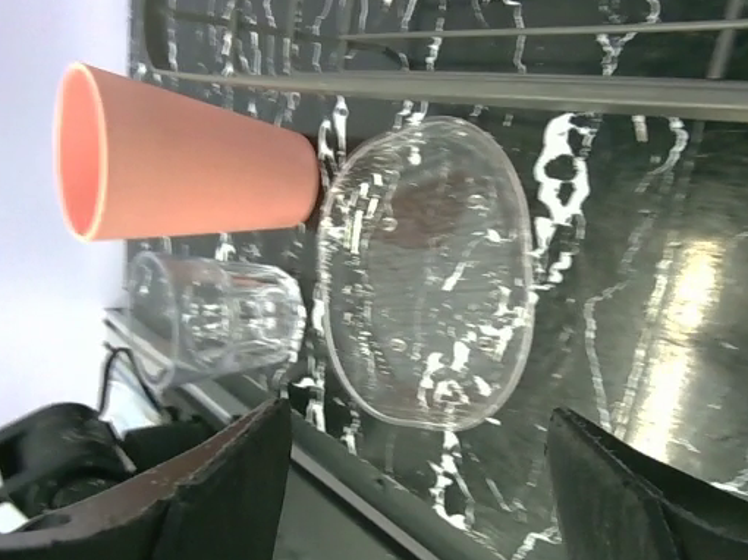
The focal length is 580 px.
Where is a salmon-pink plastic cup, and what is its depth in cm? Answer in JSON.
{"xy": [153, 161], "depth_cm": 27.9}
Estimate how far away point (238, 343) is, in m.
0.364
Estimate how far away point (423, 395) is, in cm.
30.7
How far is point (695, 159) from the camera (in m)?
0.199
